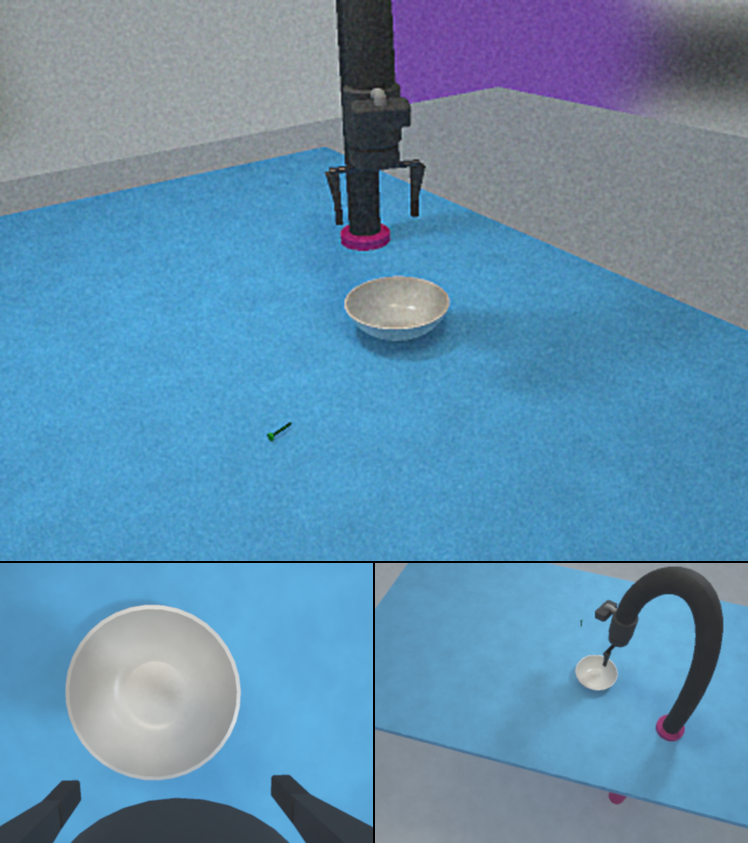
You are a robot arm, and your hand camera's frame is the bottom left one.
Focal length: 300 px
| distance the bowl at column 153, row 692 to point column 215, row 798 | 12.4 centimetres |
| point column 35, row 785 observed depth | 29.2 centimetres |
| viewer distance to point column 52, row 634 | 27.7 centimetres |
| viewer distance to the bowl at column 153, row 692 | 28.3 centimetres |
